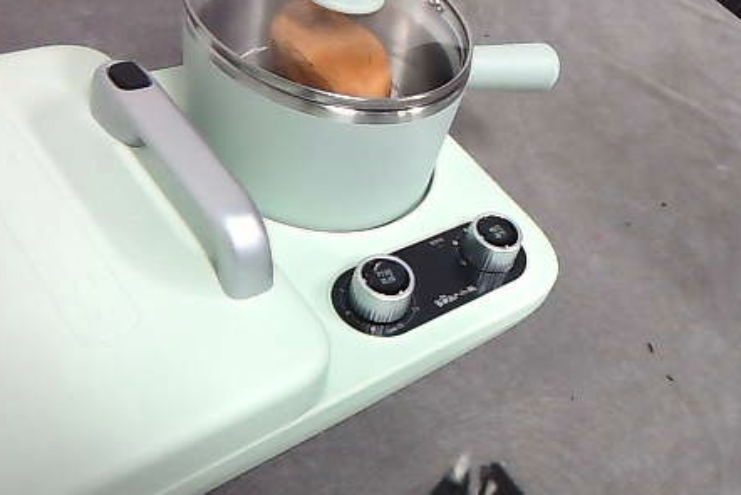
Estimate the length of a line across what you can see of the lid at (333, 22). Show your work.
True size ≈ 15.1 cm
Opposite edges: (193, 30), (462, 16)
Size in pixels = √((462 - 193)² + (30 - 16)²) = 269 px
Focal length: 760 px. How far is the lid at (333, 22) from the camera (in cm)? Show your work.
Distance = focal length · true size / size in pixels = 760 · 15.1 / 269 = 42.7 cm
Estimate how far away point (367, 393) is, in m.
0.385
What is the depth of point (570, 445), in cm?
46.5
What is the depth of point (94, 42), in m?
0.563
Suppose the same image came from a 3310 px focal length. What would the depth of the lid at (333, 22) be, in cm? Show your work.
Distance = focal length · true size / size in pixels = 3310 · 15.1 / 269 = 185.8 cm
